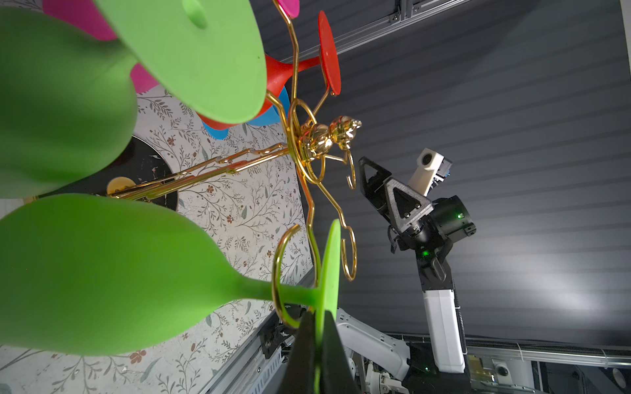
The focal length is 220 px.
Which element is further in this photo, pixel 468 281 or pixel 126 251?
pixel 468 281

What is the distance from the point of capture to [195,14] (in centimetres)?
7.7

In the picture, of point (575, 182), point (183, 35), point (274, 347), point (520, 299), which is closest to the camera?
point (183, 35)

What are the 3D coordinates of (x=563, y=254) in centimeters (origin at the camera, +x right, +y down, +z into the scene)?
(70.4, 15.1, 62.7)

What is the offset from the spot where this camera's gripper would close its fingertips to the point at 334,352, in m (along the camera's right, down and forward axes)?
(0.007, -0.005, -0.025)

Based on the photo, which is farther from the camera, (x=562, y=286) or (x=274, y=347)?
(x=562, y=286)

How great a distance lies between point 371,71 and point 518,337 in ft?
3.04

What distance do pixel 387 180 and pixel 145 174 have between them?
0.36 m

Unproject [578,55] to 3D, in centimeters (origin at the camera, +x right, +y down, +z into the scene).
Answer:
(69.0, -34.8, 58.0)

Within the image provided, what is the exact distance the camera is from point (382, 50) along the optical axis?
29.38 inches

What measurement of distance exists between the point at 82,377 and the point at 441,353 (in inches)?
22.20

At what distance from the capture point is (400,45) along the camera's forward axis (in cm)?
72.5

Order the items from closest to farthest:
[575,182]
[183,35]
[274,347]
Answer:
[183,35], [274,347], [575,182]

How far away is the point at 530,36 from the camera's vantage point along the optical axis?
61.0 centimetres

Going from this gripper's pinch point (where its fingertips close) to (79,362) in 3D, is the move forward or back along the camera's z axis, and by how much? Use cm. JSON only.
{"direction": "forward", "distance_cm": 15.5}

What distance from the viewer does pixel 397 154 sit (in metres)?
0.76

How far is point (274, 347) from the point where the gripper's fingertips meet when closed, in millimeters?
566

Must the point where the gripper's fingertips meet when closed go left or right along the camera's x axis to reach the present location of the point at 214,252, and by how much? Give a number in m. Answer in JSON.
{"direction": "left", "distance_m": 0.055}

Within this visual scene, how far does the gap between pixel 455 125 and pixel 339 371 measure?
2.635ft

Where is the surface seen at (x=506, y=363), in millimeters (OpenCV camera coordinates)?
(594, 483, 685)

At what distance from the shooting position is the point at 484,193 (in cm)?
68.0

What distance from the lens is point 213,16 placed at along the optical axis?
0.276ft

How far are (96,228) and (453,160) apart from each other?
2.676 ft

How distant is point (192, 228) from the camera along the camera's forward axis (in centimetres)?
12.6

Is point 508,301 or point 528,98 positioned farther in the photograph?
point 508,301

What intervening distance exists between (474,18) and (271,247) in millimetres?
859

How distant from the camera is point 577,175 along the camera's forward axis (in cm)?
60.1
